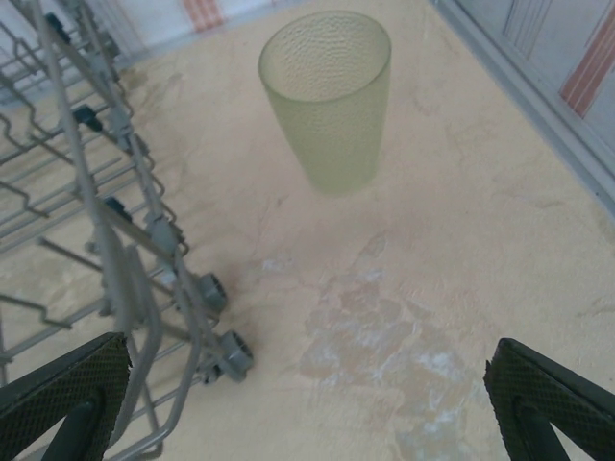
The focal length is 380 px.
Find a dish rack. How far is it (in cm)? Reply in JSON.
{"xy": [82, 192], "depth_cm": 14.6}
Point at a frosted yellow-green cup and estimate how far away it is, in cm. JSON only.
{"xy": [323, 64], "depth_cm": 26.3}
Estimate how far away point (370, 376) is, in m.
0.245
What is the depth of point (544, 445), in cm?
8.0
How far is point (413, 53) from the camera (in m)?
0.368
